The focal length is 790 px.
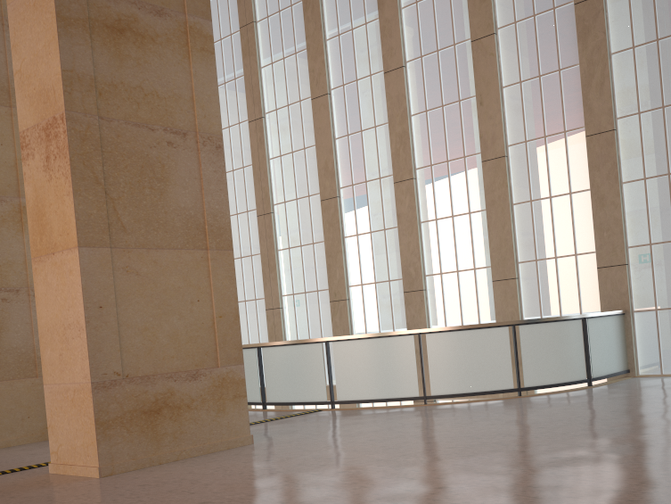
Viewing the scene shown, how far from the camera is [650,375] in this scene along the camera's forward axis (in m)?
19.8

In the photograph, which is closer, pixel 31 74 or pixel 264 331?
pixel 31 74

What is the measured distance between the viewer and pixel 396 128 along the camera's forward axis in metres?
25.5

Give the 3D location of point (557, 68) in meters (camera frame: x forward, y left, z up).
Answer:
(21.87, -6.06, 4.98)

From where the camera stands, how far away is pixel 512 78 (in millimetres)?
22814

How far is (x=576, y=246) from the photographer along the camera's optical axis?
21.3m

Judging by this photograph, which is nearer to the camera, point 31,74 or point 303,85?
point 31,74

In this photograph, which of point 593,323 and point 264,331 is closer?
point 593,323

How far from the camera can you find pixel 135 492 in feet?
33.9

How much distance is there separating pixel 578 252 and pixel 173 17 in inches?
487

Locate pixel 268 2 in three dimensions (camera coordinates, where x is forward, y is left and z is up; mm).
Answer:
(29786, 2376, 8934)

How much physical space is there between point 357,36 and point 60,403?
17.8 m

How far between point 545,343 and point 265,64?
1659 centimetres

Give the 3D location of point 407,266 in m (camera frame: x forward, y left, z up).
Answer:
(25.06, -2.30, -0.46)

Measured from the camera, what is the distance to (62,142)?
12.5 metres

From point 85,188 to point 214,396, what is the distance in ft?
13.2

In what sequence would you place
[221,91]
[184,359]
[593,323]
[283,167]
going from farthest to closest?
[221,91] > [283,167] > [593,323] > [184,359]

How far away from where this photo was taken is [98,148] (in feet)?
41.9

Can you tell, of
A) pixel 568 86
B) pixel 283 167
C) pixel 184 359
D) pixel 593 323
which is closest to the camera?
pixel 184 359

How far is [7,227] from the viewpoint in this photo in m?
18.4

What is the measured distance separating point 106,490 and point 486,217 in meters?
15.1

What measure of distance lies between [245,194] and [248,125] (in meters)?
2.54

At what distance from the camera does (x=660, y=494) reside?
739 cm
